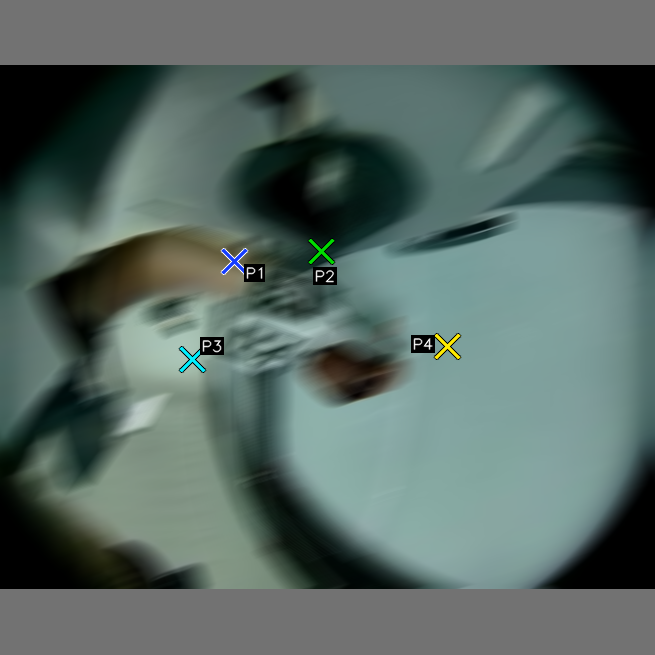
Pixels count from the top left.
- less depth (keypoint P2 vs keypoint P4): keypoint P2
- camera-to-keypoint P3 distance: 2.273 m
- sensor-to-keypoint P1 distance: 0.174 m
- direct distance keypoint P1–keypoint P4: 0.288 m
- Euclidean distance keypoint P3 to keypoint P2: 3.323 m
